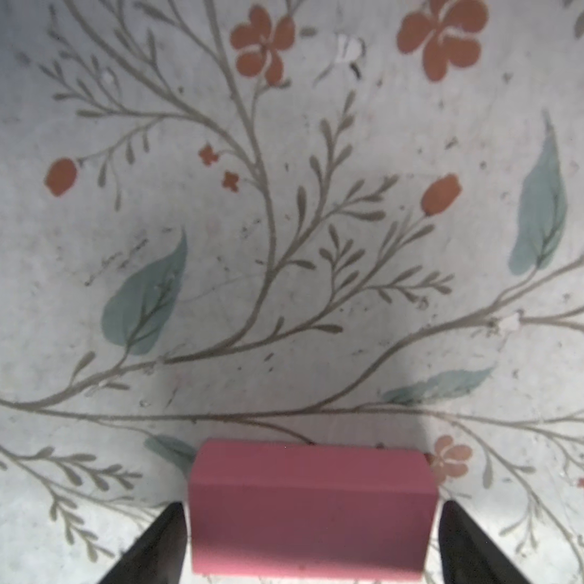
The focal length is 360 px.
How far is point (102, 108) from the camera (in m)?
0.074
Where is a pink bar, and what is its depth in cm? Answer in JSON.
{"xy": [294, 509], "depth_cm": 8.7}
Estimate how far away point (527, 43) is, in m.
0.072
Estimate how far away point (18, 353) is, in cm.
8.9
